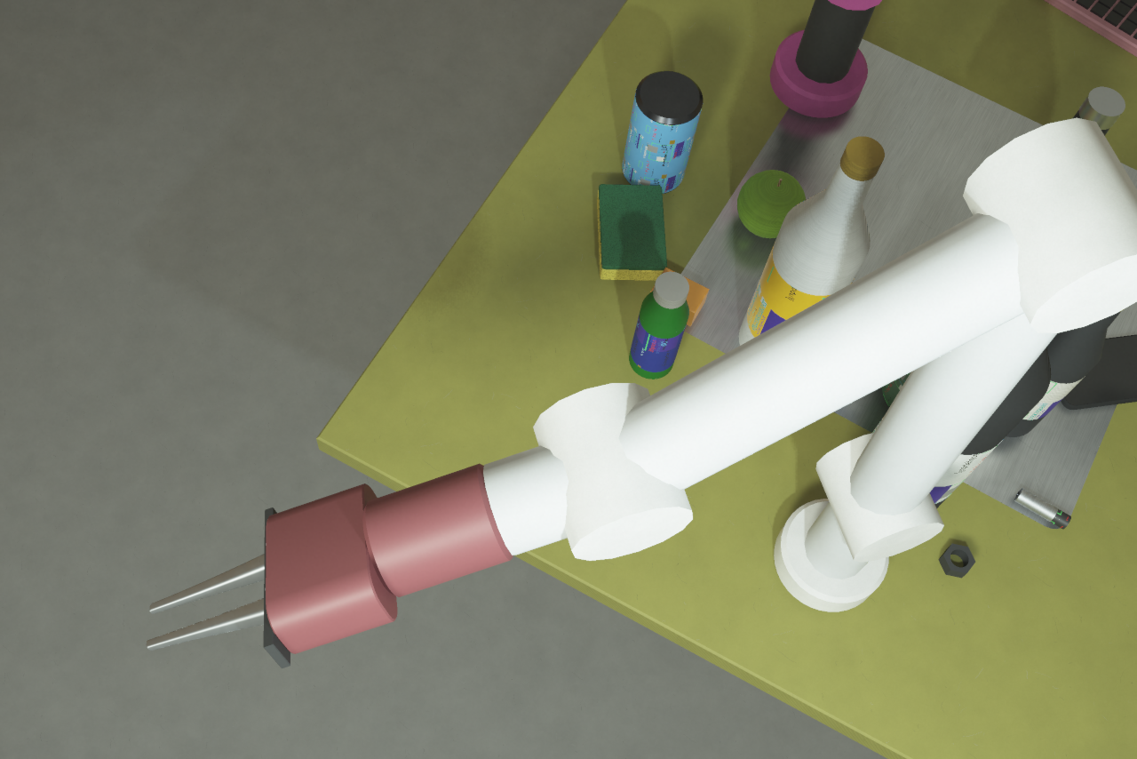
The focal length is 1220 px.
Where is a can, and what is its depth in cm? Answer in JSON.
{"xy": [662, 130], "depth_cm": 117.3}
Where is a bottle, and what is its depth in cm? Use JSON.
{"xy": [660, 327], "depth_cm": 108.6}
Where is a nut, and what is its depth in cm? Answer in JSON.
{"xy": [963, 555], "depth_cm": 110.6}
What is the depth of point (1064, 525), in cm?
112.3
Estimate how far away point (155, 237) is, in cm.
226.6
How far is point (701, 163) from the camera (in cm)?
129.3
